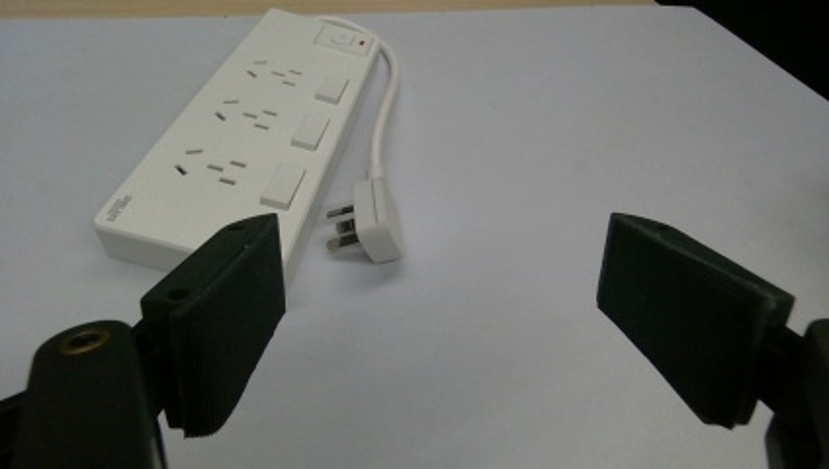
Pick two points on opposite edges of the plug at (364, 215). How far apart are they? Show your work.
Real span ≈ 3.6 cm
Opposite edges: (364, 180), (364, 251)
Span in the image = 251 - 180 = 71 px
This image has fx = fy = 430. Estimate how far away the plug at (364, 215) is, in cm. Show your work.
Depth = focal length · real span / span in the image = 430 · 3.6 / 71 = 21.8 cm
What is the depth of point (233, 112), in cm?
23.6
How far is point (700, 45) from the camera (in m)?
0.495
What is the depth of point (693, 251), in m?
0.081
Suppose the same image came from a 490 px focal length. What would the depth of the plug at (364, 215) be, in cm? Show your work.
Depth = focal length · real span / span in the image = 490 · 3.6 / 71 = 24.8 cm
